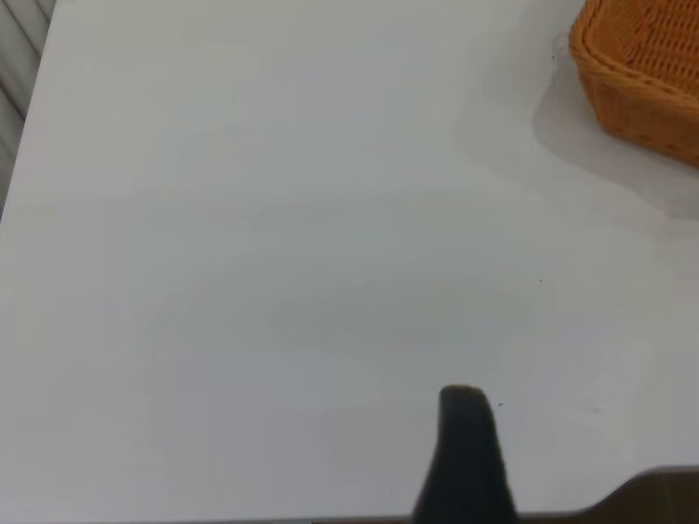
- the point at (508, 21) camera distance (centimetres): 63.1
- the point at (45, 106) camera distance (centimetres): 62.5
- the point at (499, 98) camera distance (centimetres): 59.5
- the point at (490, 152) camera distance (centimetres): 57.2
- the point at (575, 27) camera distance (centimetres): 51.6
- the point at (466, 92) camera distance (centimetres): 60.0
